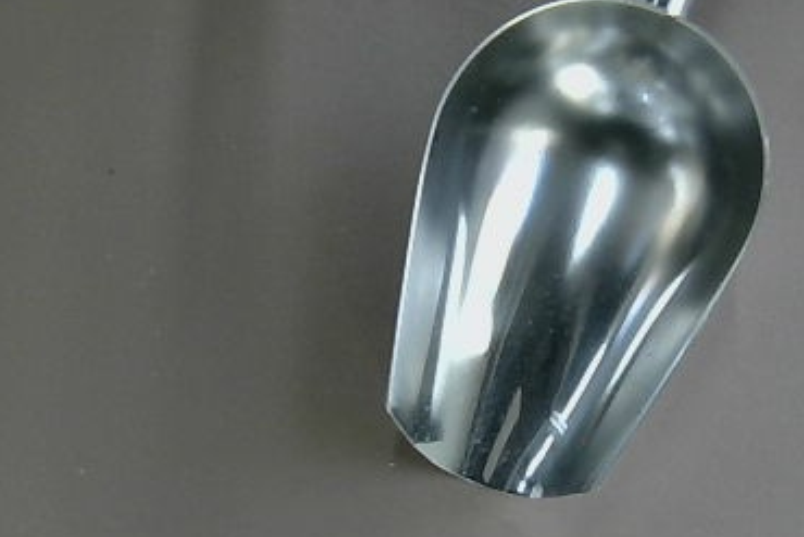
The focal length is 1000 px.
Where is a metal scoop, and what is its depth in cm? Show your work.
Pixel: (574, 307)
Edge pixels: (426, 140), (758, 211)
Size in pixels = √((758 - 426)² + (211 - 140)²) = 340 px
Physical size ≈ 9.9 cm
Distance = focal length · physical size / size in pixels = 1000 · 9.9 / 340 = 29.1 cm
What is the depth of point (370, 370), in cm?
32.6
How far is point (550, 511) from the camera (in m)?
0.324
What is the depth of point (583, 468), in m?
0.307
